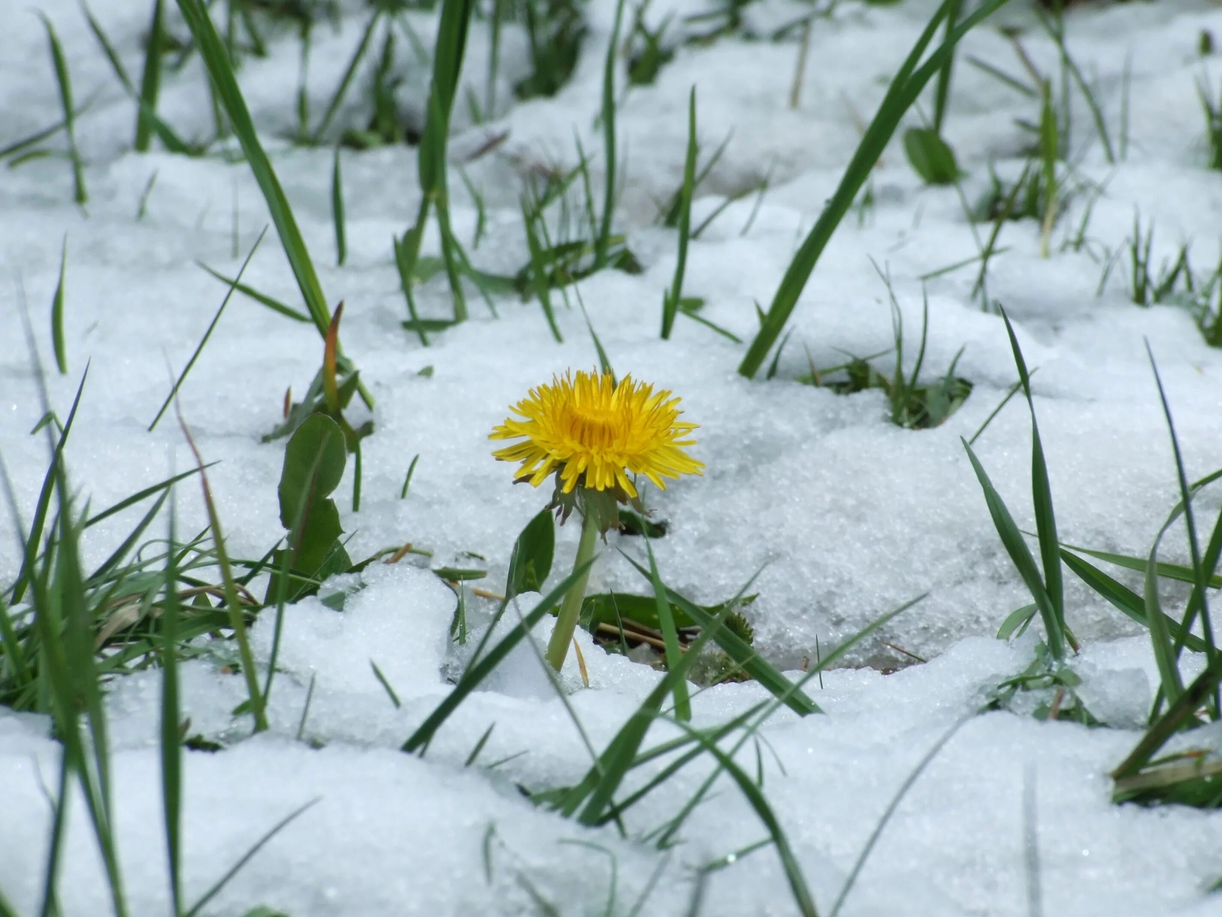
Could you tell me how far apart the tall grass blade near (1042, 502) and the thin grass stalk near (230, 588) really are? 15.7cm
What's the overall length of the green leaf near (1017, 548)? That's around 4.7cm.
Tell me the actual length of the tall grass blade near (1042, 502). 7.0cm end to end.
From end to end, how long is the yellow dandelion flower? close to 4.1cm
